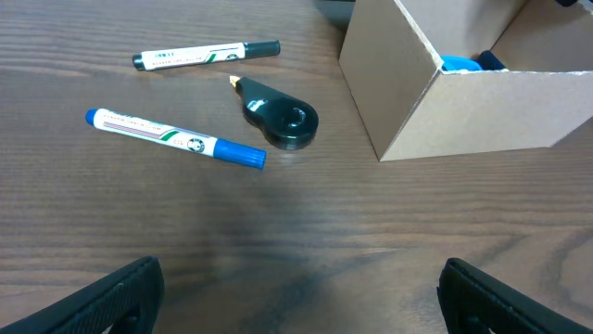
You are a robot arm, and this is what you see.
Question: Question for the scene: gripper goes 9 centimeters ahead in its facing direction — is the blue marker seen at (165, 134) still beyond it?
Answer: Yes

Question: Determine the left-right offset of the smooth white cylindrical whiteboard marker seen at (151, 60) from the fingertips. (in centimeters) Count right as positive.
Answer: -13.2

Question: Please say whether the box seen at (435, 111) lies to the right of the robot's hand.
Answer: Yes

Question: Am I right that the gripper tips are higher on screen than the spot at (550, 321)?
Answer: Yes

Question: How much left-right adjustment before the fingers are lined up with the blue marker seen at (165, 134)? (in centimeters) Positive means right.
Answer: -10.0

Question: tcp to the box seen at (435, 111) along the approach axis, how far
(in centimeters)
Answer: 13.6

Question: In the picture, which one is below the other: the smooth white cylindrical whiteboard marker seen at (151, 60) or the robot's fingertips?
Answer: The robot's fingertips

